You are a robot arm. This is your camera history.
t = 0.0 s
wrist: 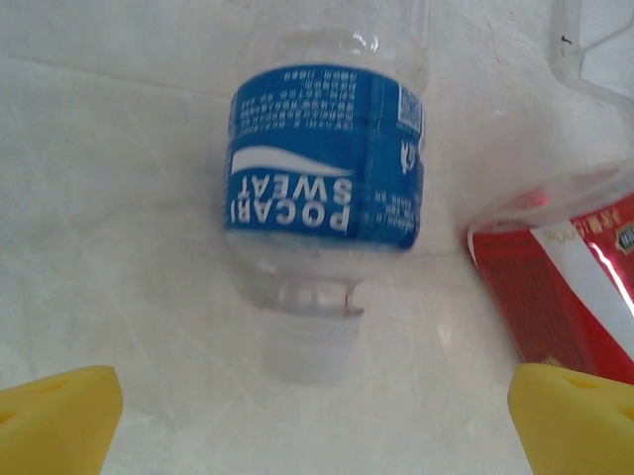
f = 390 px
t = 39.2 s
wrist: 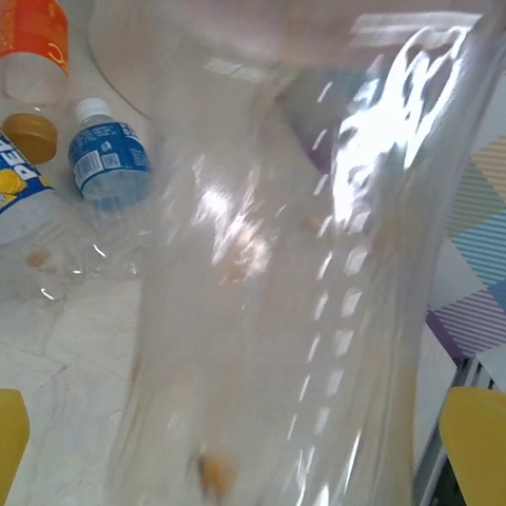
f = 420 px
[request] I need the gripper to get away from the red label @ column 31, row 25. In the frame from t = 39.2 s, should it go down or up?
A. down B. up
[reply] A. down
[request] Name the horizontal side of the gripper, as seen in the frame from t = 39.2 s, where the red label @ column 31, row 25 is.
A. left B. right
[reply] A. left
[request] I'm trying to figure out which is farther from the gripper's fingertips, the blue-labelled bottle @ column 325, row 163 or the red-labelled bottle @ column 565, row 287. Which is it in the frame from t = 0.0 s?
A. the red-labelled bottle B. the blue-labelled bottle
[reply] A. the red-labelled bottle
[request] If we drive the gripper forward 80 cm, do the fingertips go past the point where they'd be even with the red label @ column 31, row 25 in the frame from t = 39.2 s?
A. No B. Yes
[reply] B. Yes
